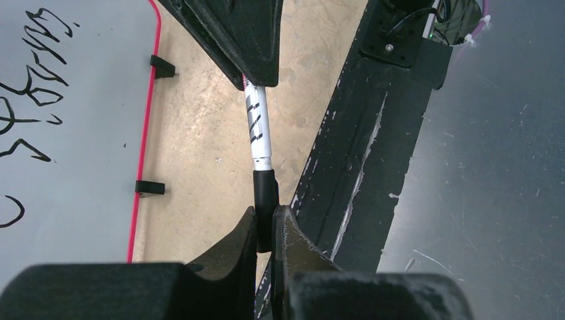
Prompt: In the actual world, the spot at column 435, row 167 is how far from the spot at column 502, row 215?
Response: 3.5 in

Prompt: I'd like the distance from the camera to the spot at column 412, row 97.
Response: 13.7 in

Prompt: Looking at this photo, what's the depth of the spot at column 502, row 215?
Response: 12.4 in

